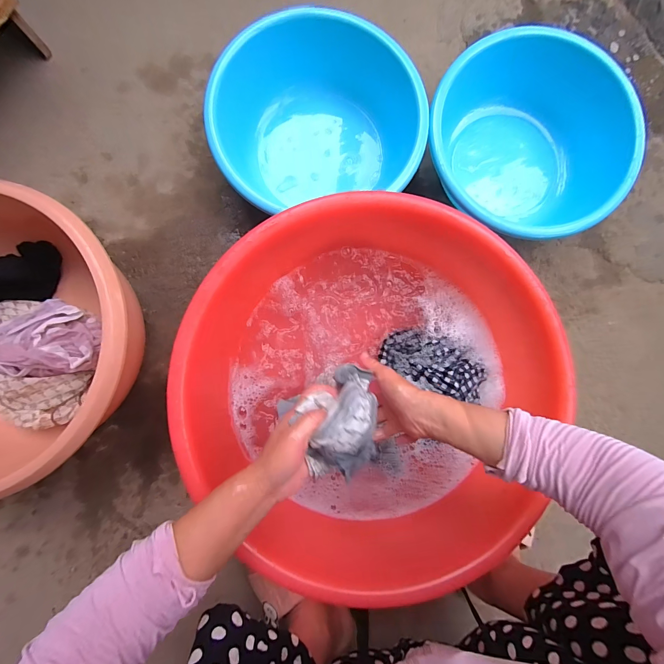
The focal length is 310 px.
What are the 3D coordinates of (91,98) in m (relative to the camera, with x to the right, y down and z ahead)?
(-0.450, -0.439, 0.579)

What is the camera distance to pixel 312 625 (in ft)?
1.474

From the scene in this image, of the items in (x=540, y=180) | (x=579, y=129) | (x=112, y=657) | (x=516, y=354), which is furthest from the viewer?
(x=540, y=180)

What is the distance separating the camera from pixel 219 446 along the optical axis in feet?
1.474

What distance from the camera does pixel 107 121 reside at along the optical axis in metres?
0.582

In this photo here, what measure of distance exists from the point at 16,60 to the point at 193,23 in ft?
1.025

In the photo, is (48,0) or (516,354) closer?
(516,354)

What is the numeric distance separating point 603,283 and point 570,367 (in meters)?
0.300

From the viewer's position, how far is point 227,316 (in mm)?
463

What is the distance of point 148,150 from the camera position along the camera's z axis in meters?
0.583

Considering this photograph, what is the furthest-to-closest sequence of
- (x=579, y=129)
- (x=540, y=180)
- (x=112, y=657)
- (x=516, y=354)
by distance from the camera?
(x=540, y=180), (x=579, y=129), (x=516, y=354), (x=112, y=657)

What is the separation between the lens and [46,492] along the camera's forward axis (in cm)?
56.3

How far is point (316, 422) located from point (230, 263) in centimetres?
23.2

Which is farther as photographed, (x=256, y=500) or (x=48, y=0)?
(x=48, y=0)

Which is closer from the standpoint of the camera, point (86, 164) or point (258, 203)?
point (258, 203)

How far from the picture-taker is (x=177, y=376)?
1.303 ft

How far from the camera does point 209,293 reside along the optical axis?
15.72 inches

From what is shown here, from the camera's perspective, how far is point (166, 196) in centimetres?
58.0

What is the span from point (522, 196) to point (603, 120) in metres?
0.150

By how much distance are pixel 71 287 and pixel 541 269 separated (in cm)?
90.2

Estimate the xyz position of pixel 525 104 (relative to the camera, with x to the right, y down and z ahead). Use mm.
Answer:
(351, -413, 560)

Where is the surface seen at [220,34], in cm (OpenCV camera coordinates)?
(-21.8, -58.3, 60.5)

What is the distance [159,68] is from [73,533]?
34.18 inches
